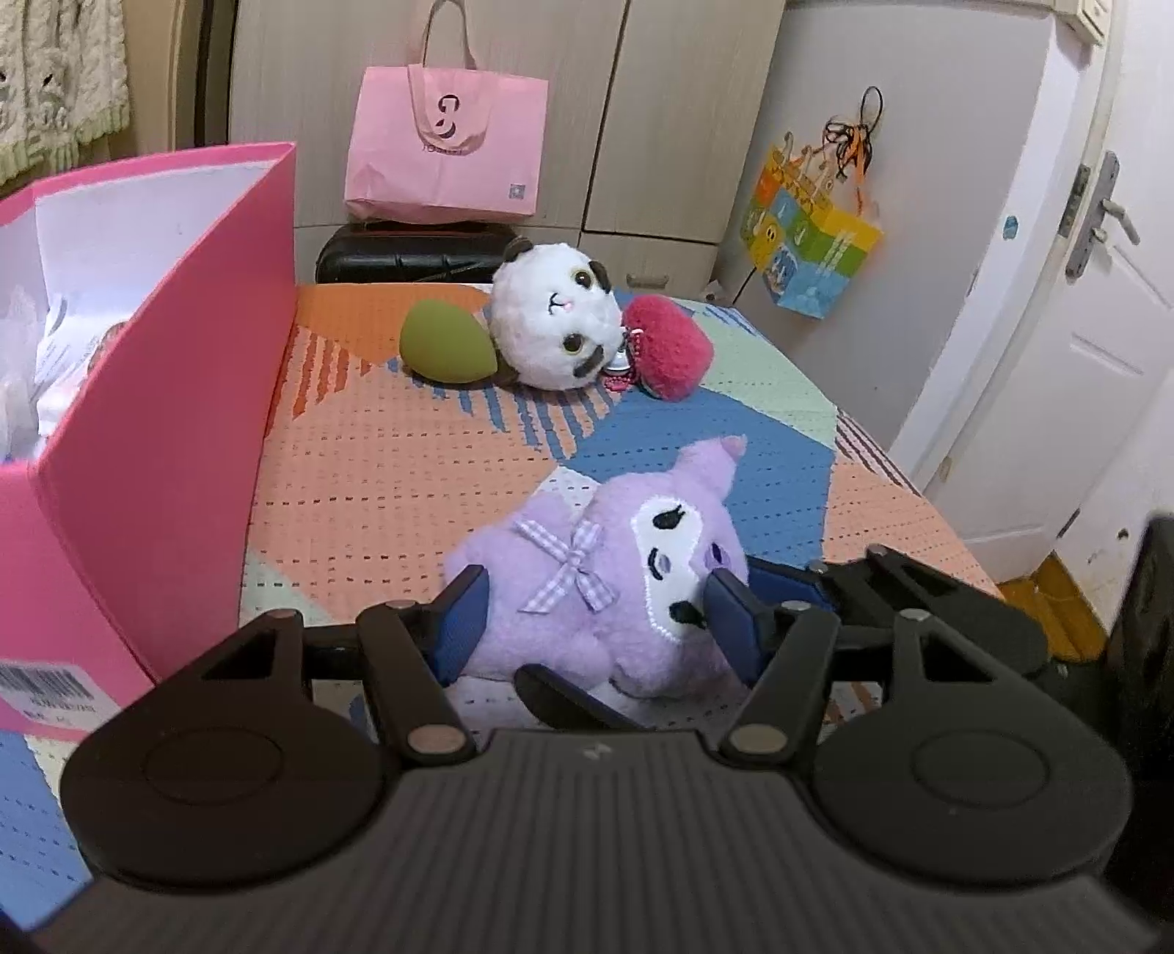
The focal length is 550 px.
**Would the centre of the photo get closer to the tall pink box at [124, 528] if the tall pink box at [124, 528] were nudged slightly rightward?**
yes

**If objects were handed over in order from the top of the image to the bottom, which of the purple plush at [596, 597] or the white panda plush at [552, 303] would be handed over last?**
the purple plush

**If you set aside whichever of the purple plush at [596, 597] and the white panda plush at [552, 303] is farther from the camera, is the white panda plush at [552, 303] what remains?**
no

